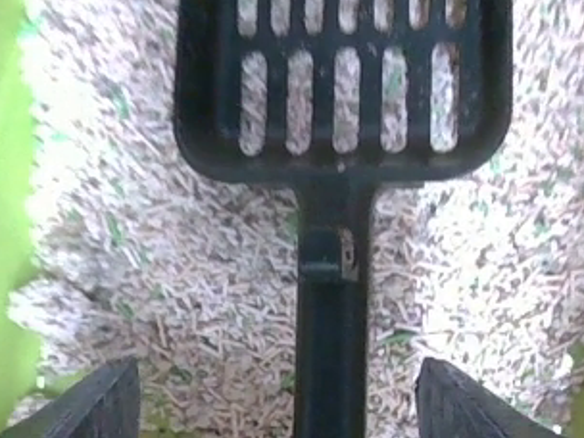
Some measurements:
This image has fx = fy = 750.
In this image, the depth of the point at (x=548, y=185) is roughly 27 cm.
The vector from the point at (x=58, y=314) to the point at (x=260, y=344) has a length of 8 cm.
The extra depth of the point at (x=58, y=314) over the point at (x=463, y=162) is 4 cm.
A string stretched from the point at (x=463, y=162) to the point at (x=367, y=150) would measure 3 cm.
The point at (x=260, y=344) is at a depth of 27 cm.
